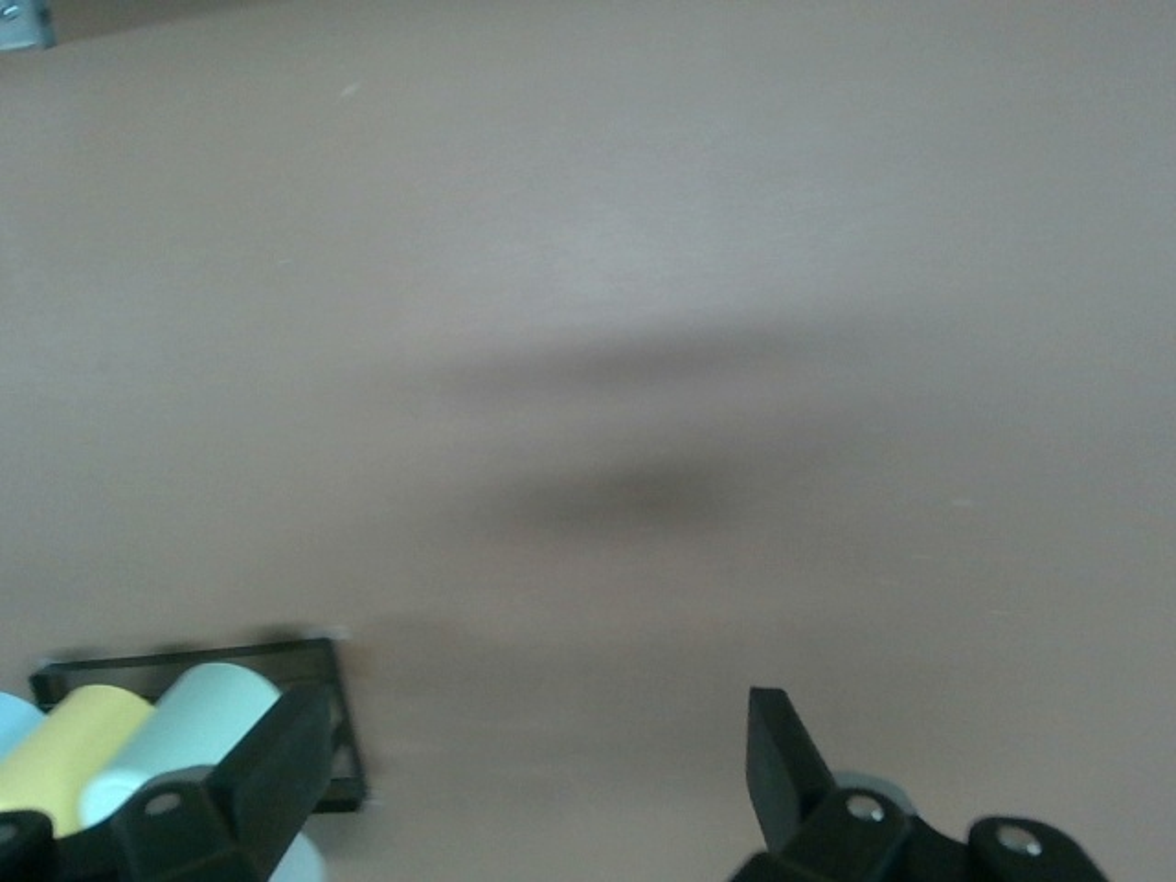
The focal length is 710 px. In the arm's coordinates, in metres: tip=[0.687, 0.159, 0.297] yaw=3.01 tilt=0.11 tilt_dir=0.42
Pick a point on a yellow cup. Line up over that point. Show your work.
Yellow cup: at (46, 772)
Where the gripper would land: (613, 458)
Offset right in the picture ≈ -0.286 m
Offset up in the picture ≈ -0.142 m
Picture right, in the arm's axes = (cos(yaw), sin(yaw)) = (cos(3.01), sin(3.01)) = (-0.991, 0.131)
Picture up, in the arm's axes = (-sin(yaw), cos(yaw)) = (-0.131, -0.991)
Move = offset right * picture right + offset up * picture up = -0.286 * (-0.991, 0.131) + (-0.142) * (-0.131, -0.991) = (0.302, 0.103) m
Target = tip + move = (0.687, 0.159) + (0.302, 0.103) = (0.989, 0.262) m
Length of the move = sqrt(0.302^2 + 0.103^2) = 0.319 m
Lined up before the move (within 0.02 m)? 0.319 >= 0.02, so no
